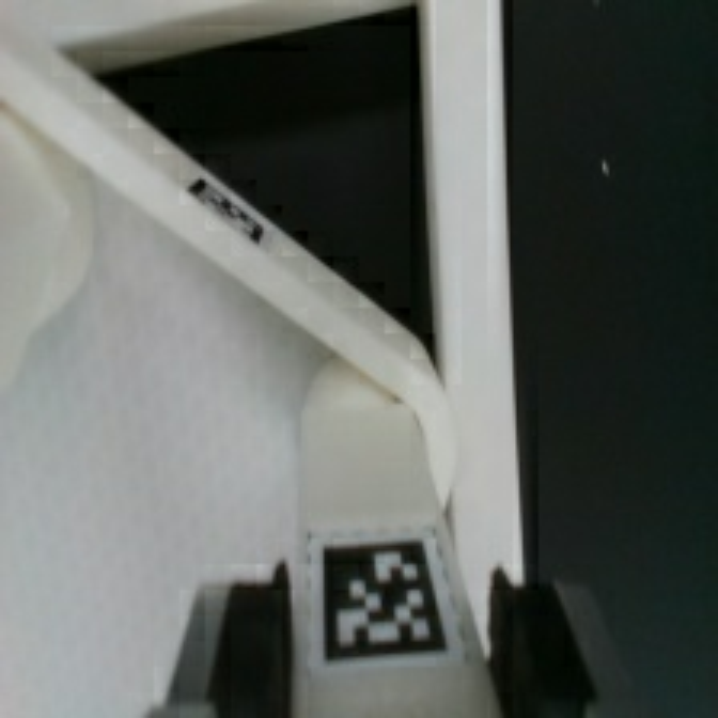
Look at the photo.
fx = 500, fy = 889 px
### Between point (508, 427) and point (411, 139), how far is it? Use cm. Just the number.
6.3

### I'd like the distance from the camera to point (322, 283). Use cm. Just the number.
14.5

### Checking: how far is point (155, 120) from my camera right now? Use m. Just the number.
0.174

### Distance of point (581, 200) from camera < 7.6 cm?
No

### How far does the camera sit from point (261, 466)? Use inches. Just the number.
7.0

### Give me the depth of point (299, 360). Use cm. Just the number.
17.5

